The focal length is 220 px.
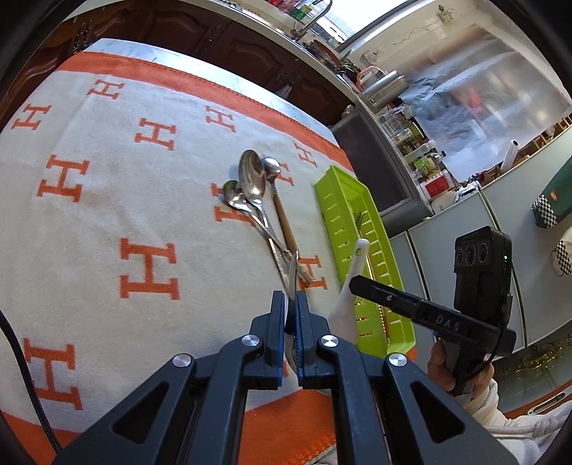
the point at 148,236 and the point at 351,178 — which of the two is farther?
the point at 351,178

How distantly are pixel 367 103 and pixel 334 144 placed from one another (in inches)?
29.33

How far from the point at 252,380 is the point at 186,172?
0.195 meters

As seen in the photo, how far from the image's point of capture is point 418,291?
0.647 meters

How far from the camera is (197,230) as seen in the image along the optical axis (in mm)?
181

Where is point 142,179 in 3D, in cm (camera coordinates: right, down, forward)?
(-12.6, -5.7, 16.0)

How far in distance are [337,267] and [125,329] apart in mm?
258

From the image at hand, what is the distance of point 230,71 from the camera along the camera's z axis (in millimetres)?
681

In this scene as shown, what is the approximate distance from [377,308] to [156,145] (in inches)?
11.93

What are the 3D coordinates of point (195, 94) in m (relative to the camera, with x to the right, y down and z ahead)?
(-0.132, -0.219, 0.252)

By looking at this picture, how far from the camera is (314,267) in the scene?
26.2 centimetres

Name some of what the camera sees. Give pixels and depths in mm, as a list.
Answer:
- orange-and-white blanket (107,200): 131 mm

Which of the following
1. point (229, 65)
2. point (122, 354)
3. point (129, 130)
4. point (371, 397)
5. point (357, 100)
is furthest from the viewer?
point (357, 100)

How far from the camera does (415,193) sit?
26.80 inches

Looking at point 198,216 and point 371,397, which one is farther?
point 198,216

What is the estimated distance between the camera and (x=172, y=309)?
140 mm

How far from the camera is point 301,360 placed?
76 mm

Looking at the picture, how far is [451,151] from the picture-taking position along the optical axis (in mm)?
809
